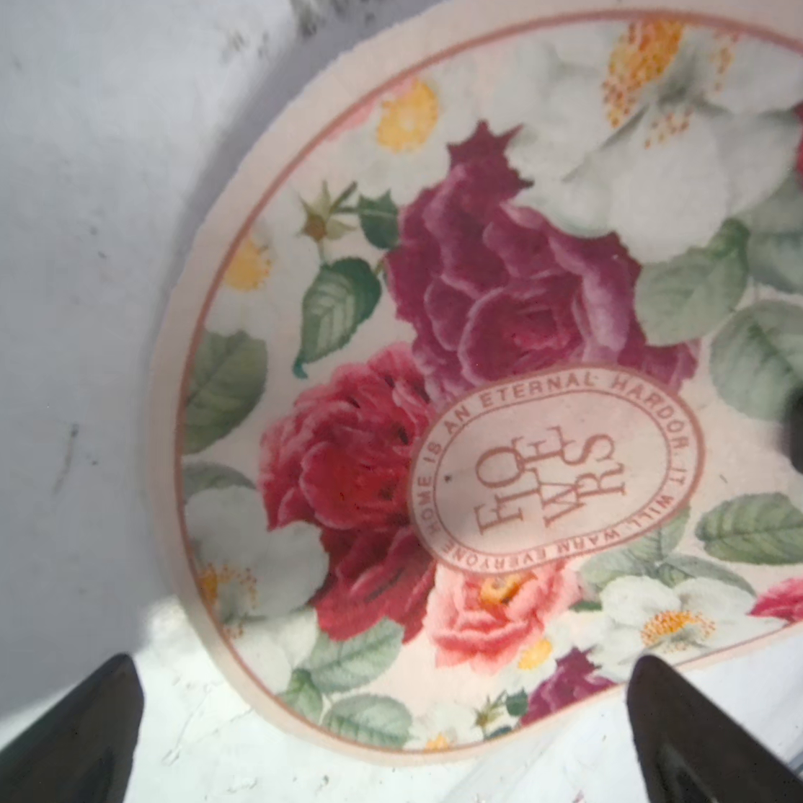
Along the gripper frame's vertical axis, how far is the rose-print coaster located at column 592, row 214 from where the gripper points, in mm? 77 millimeters up.
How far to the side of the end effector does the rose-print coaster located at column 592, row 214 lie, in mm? 37 millimeters to the right.
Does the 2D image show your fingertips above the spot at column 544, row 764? Yes.
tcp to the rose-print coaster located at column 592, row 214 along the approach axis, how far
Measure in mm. About 35 millimeters.
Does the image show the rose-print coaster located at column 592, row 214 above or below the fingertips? Above.
